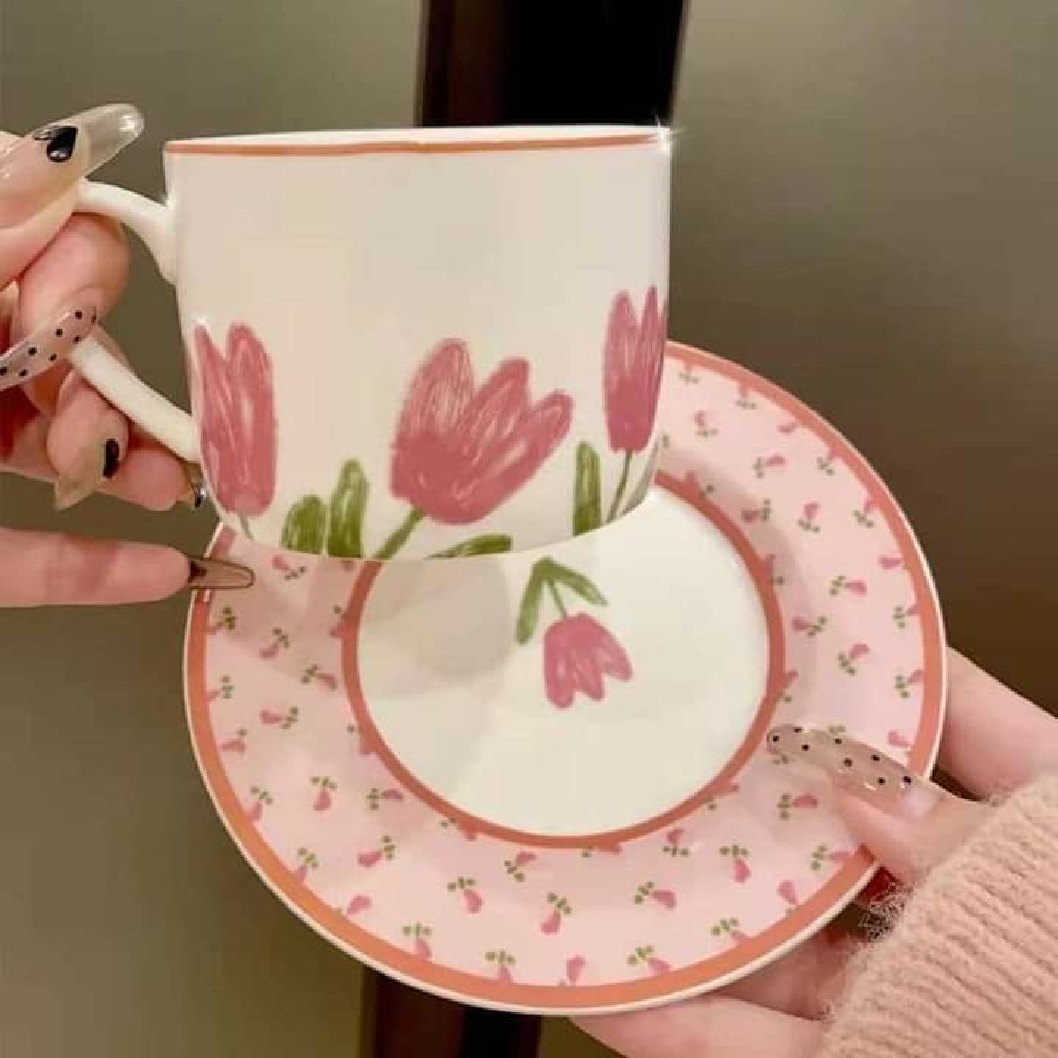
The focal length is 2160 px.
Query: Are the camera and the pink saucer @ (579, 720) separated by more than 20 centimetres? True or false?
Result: true
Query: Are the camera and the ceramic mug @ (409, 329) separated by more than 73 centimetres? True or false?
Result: false
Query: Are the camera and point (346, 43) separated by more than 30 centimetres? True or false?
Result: true
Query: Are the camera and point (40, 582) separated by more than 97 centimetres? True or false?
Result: false
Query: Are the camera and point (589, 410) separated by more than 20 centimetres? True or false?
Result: true
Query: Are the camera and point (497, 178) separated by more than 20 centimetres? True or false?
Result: true
